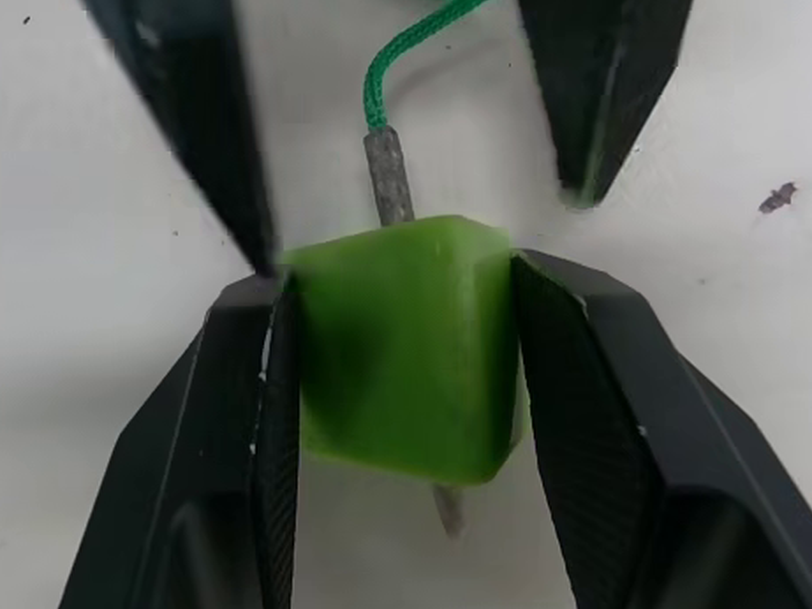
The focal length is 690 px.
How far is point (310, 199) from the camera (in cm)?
10.3
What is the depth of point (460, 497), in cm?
9.0
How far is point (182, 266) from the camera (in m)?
0.10
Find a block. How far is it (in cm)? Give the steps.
Position in the image: (407, 345)
Edges: (398, 225), (421, 477)
Size in the image = √((421 − 398)² + (477 − 225)²) = 253 px
Physical size ≈ 3.0 cm
Depth = focal length × physical size ÷ size in the image = 690 × 3.0 ÷ 253 = 8.2 cm
